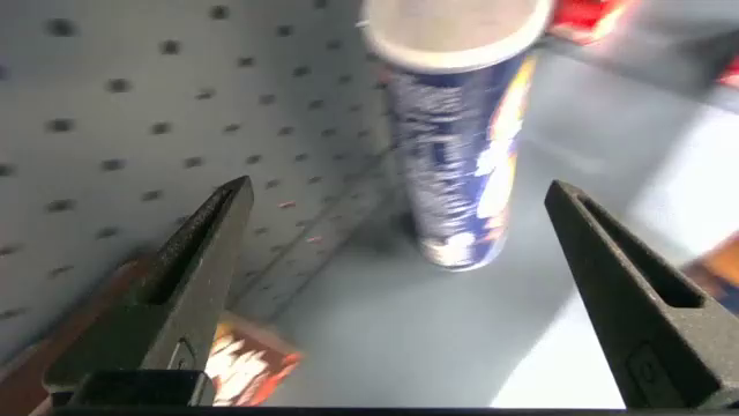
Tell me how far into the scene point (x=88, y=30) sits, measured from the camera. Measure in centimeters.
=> Roughly 13.1 centimetres.
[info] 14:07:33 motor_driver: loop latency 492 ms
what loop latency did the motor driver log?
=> 492 ms
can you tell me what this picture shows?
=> a gripper's two dark fingers are open over a grey shelf with a pegboard-like panel, a blue can and a few colourful packages around.
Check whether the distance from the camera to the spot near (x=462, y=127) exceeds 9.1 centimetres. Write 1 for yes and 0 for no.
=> 1
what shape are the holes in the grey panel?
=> small and roughly square
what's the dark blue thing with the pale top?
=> it looks like a small can of snacks with a plastic lid.
